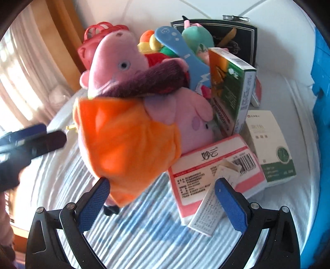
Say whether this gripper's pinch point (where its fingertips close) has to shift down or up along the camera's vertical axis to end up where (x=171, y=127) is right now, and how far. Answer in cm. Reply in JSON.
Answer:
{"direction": "up", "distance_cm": 5.2}

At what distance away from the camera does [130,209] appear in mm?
181

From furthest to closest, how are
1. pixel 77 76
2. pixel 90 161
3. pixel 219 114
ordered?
pixel 77 76, pixel 219 114, pixel 90 161

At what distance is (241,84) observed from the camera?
10.9 cm

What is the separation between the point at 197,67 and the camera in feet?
0.741

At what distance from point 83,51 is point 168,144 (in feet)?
2.198

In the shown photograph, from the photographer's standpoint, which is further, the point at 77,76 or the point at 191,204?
the point at 77,76

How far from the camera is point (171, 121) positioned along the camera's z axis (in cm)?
13.8

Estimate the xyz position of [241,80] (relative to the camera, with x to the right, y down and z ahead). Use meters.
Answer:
(0.084, -0.065, 0.106)

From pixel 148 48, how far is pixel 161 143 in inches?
9.74

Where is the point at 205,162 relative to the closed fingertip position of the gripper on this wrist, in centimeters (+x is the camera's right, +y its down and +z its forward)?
(5.0, -1.1, 1.7)

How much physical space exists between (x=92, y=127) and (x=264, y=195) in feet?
0.803

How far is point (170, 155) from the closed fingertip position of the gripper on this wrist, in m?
0.024

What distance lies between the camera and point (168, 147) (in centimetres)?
13.7

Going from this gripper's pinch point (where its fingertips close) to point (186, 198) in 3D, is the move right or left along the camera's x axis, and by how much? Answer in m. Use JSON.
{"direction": "right", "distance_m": 0.024}

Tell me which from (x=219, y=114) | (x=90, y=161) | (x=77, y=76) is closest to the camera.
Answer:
(x=90, y=161)

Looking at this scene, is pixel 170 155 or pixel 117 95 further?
pixel 170 155

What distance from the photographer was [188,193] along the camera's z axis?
13.0 cm

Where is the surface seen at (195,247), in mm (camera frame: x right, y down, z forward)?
(45, 149, 127)

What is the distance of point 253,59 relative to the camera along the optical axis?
26.0 cm

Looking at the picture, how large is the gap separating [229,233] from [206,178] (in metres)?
0.097

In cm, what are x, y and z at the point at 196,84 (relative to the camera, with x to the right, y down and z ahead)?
(6.8, -11.4, 23.4)

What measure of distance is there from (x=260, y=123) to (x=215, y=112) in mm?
87

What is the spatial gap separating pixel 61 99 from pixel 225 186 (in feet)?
4.800

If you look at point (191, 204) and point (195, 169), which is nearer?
point (191, 204)

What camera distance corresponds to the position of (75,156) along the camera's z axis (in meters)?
0.282

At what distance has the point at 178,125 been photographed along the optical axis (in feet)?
0.475
